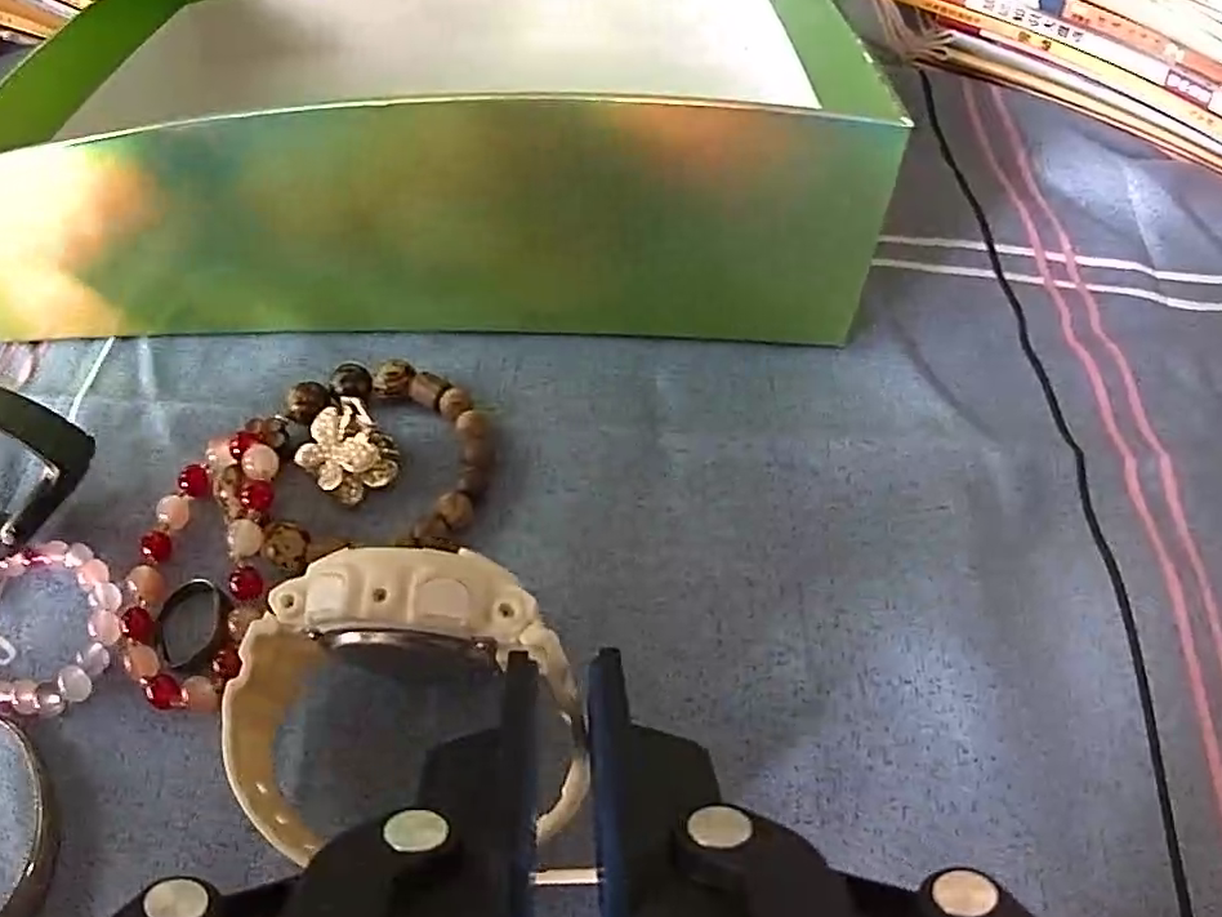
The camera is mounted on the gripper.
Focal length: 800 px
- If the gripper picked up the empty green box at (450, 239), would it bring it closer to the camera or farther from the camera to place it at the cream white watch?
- Closer
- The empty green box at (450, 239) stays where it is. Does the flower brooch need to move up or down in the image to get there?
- Up
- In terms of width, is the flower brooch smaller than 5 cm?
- Yes
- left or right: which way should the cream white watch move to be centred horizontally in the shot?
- Right
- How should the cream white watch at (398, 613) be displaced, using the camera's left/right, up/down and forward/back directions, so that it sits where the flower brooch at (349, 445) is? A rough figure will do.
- Left: 2 cm / up: 3 cm / forward: 5 cm
